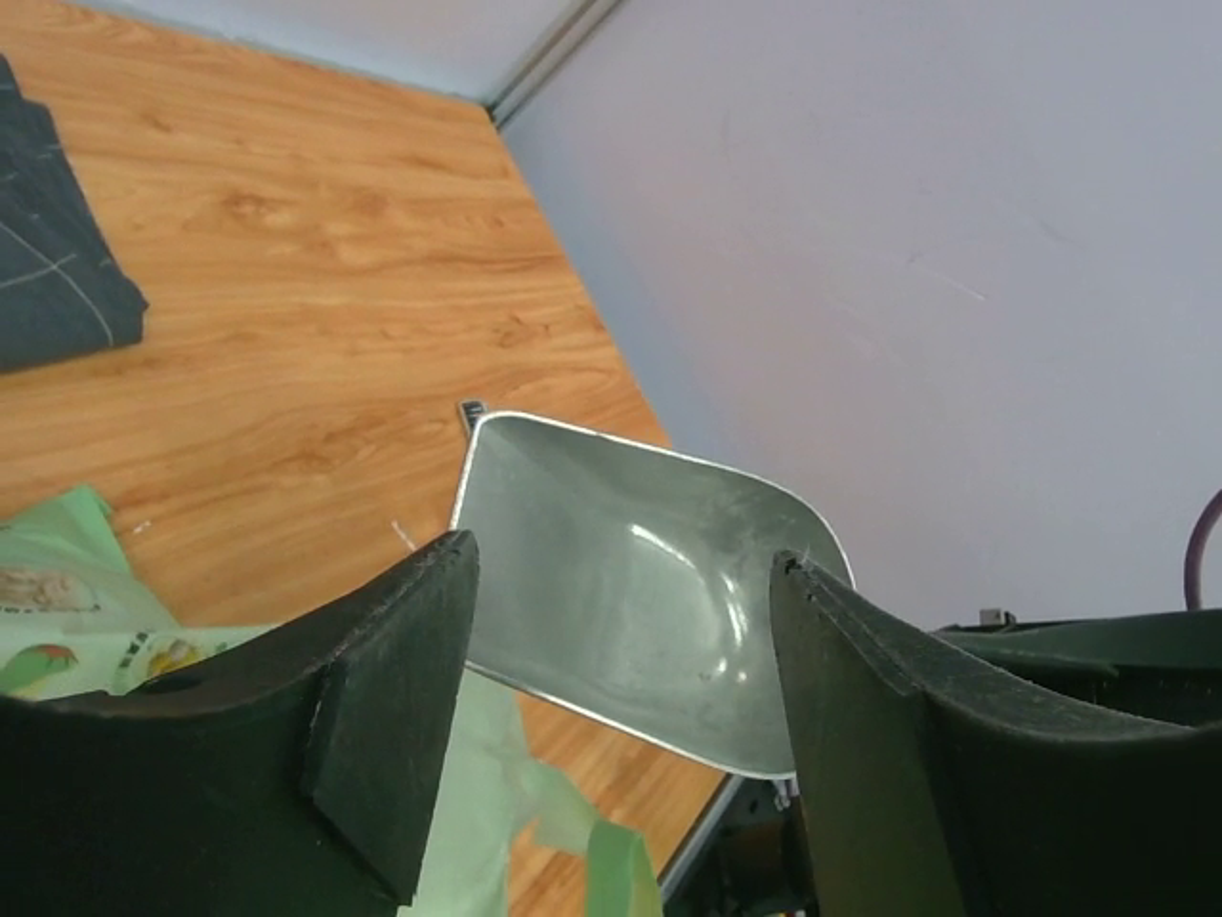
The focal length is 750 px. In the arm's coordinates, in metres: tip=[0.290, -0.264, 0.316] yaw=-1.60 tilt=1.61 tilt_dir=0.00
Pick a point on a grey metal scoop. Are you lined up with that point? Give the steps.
Grey metal scoop: pixel (625, 553)
Spot straight below the gripper: (115, 849)
Error right in the picture ≈ 0.023 m
Error up in the picture ≈ 0.026 m
Picture right, in the arm's axes = (cos(yaw), sin(yaw)) = (cos(-1.60), sin(-1.60)) = (-0.029, -1.000)
Picture up, in the arm's axes = (-sin(yaw), cos(yaw)) = (1.000, -0.029)
Move = error right × picture right + error up × picture up = 0.023 × (-0.029, -1.000) + 0.026 × (1.000, -0.029) = (0.025, -0.024) m
Goal = tip + move = (0.290, -0.264) + (0.025, -0.024) = (0.315, -0.288) m
Distance to move = √(0.025² + (-0.024)²) = 0.035 m
Lined up (within 0.02 m)? 0.035 ≥ 0.02, so no
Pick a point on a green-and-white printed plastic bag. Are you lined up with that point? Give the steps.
Green-and-white printed plastic bag: pixel (83, 629)
Spot straight below the gripper: (115, 849)
Error right in the picture ≈ -0.061 m
Error up in the picture ≈ 0.037 m
Picture right, in the arm's axes = (cos(yaw), sin(yaw)) = (cos(-1.60), sin(-1.60)) = (-0.029, -1.000)
Picture up, in the arm's axes = (-sin(yaw), cos(yaw)) = (1.000, -0.029)
Move = error right × picture right + error up × picture up = -0.061 × (-0.029, -1.000) + 0.037 × (1.000, -0.029) = (0.039, 0.060) m
Goal = tip + move = (0.290, -0.264) + (0.039, 0.060) = (0.329, -0.204) m
Distance to move = √(0.039² + 0.060²) = 0.072 m
Lined up (within 0.02 m)? 0.072 ≥ 0.02, so no
